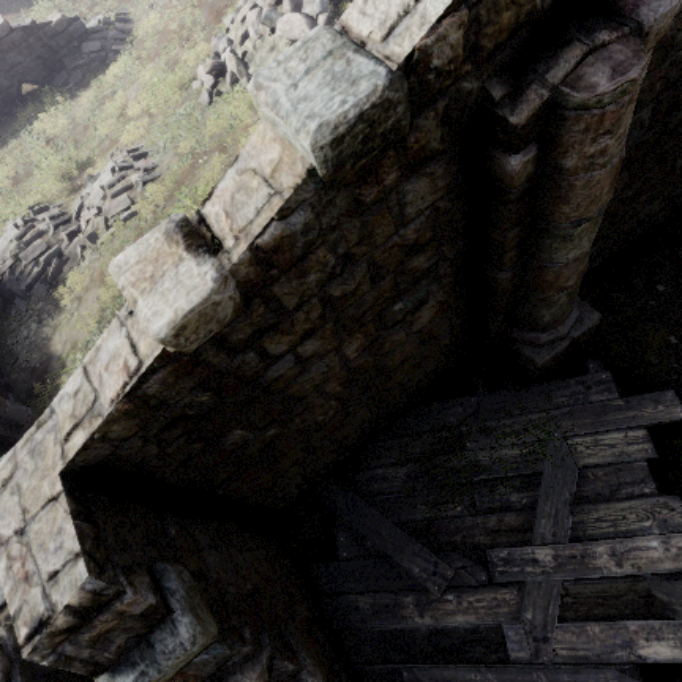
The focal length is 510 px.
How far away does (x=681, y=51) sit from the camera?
15.4 ft

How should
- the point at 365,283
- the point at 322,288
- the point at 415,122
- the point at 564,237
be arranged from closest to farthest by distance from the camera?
the point at 415,122
the point at 322,288
the point at 365,283
the point at 564,237

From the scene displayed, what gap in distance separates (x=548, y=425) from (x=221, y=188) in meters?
5.31

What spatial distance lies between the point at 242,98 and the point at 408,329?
9917 millimetres

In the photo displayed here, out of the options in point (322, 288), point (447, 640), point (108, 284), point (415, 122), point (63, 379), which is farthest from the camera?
point (108, 284)

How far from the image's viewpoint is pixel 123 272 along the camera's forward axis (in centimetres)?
324

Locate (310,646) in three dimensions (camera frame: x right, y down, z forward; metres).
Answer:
(-0.37, 3.28, 5.62)

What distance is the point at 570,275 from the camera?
17.5 feet

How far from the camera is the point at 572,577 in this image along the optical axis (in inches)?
242

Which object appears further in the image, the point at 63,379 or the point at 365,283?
the point at 63,379

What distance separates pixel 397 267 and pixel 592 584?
4407mm

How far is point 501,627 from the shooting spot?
246 inches

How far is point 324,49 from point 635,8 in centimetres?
209

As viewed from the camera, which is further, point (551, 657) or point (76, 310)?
point (76, 310)

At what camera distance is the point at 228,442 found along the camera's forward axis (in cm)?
486

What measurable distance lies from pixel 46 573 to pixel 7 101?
70.9 feet

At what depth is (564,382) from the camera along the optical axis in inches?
280

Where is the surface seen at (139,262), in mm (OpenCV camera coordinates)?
(-1363, -532, 3244)

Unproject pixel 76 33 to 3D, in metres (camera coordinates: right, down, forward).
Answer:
(-10.27, -11.92, 18.01)

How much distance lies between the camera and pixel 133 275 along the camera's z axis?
321 centimetres

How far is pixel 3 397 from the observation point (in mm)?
10759

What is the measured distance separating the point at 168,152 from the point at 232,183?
12.0 metres
